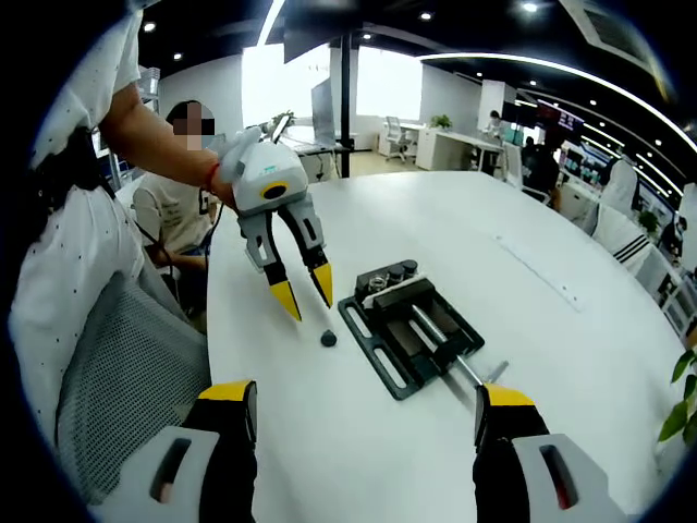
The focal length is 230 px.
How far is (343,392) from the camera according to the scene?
214 mm

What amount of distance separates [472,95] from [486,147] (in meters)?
2.938

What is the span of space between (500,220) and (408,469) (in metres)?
0.623

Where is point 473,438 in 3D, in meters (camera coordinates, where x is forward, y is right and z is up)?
(0.166, 0.113, -0.162)

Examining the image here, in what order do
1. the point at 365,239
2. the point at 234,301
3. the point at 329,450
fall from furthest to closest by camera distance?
1. the point at 365,239
2. the point at 234,301
3. the point at 329,450

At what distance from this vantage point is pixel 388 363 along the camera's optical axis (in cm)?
24.3

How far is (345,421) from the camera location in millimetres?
190

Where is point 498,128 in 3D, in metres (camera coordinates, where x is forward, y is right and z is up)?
(2.905, 2.442, 2.594)

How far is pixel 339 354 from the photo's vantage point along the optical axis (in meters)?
0.250

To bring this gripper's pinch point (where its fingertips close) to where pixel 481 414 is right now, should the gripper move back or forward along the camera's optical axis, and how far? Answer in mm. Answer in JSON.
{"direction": "back", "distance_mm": 18}

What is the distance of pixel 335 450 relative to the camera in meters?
0.166

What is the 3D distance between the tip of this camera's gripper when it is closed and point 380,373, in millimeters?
113

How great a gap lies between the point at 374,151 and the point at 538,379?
517.3 centimetres

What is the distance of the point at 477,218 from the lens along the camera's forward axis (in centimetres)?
54.3

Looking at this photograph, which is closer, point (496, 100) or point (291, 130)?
point (291, 130)

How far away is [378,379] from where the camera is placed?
226 mm

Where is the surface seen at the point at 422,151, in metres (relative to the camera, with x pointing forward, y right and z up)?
(3.525, 1.091, 2.156)

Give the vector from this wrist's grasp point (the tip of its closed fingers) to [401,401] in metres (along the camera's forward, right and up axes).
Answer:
(0.082, 0.038, -0.067)

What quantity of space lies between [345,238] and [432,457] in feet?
1.250

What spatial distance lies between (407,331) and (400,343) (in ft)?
0.067

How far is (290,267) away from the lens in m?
0.364

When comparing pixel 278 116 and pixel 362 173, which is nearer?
pixel 278 116

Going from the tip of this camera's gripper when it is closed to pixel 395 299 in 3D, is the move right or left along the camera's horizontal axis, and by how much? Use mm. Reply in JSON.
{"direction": "right", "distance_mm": 37}

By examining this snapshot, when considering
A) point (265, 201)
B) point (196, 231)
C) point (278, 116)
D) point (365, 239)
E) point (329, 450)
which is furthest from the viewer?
point (278, 116)

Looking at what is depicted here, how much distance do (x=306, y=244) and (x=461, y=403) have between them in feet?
0.806

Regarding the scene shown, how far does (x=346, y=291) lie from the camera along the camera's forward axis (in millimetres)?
328

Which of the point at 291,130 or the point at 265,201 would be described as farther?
the point at 291,130
